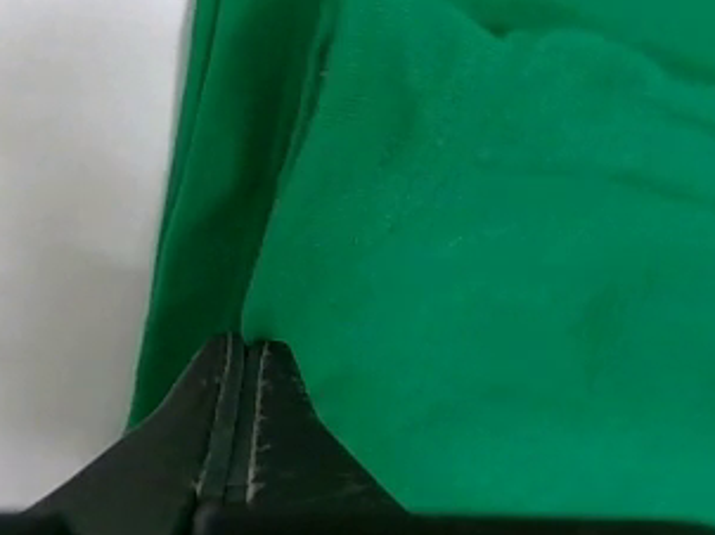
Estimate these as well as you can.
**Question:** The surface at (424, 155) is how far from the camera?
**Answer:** Somewhere near 16.7 cm.

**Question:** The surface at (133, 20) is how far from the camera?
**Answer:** Somewhere near 14.7 cm.

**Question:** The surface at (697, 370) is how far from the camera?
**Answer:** Somewhere near 20.1 cm.

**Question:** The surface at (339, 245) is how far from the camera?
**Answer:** Somewhere near 17.1 cm.

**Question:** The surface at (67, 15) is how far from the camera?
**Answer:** Somewhere near 14.4 cm.

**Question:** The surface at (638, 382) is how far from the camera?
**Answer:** Somewhere near 20.0 cm.

